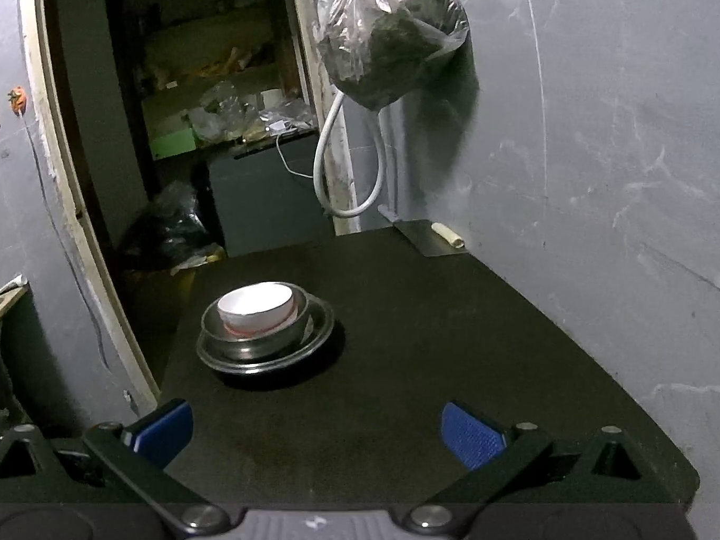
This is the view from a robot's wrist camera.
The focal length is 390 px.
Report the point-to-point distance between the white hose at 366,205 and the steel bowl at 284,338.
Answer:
About 60.9 centimeters apart.
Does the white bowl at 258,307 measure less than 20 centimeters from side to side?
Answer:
Yep
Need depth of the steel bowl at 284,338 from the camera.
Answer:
It's about 42.1 centimeters away.
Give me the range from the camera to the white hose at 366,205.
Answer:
Somewhere near 93.7 centimeters.
